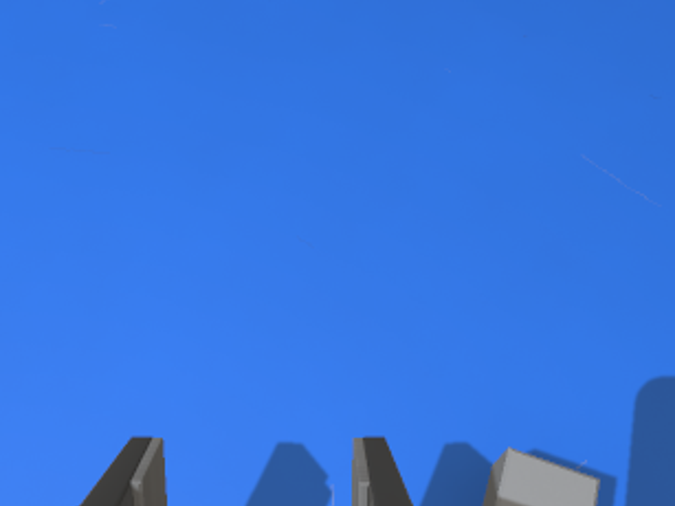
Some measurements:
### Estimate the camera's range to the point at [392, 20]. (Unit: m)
0.243

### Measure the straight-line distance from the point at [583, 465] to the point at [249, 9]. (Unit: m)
0.206

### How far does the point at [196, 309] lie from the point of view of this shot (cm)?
17.4

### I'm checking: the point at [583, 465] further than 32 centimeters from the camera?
no

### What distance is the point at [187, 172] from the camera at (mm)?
203

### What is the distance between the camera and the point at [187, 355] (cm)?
16.7

